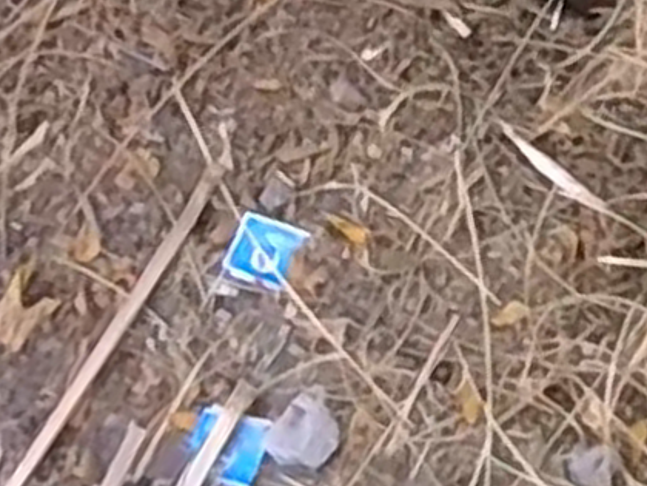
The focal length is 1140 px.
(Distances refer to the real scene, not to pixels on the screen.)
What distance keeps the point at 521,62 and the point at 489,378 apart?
0.31m

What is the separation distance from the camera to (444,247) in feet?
3.26

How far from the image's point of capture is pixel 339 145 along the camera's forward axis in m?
1.05

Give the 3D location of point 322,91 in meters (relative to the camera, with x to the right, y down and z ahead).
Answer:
(0.000, -0.141, 1.078)

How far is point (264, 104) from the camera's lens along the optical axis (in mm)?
1085

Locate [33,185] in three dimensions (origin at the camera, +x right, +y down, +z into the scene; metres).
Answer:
(-0.260, -0.053, 1.088)

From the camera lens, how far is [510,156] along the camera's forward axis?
101.9cm

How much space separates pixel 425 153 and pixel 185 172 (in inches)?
8.73

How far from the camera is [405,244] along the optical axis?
1004 mm

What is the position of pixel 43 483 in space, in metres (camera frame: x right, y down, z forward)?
(-0.223, 0.194, 0.983)

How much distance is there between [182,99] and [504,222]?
331 mm

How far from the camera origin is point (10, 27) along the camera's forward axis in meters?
1.15

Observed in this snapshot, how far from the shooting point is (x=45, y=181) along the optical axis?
108.6 cm

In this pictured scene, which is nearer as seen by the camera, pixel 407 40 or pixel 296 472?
pixel 296 472

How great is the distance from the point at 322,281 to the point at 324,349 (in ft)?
0.20

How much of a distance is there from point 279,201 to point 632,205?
0.32m

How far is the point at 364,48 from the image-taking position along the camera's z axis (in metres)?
1.09

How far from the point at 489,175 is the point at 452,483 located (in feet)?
0.89

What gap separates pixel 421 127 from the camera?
40.84 inches
